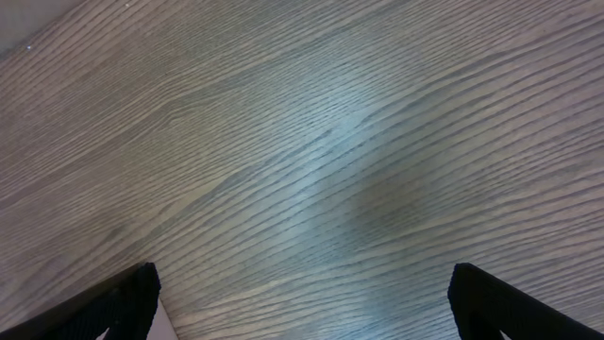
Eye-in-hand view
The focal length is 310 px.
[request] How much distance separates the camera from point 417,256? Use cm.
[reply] approx. 29.2 centimetres
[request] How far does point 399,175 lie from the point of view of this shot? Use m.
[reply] approx. 0.292 metres
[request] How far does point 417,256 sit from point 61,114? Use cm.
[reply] approx. 42.8 centimetres
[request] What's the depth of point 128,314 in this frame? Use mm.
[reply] approx. 81 millimetres
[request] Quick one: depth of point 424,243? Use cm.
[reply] approx. 29.0 centimetres
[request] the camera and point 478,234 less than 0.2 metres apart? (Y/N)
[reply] N
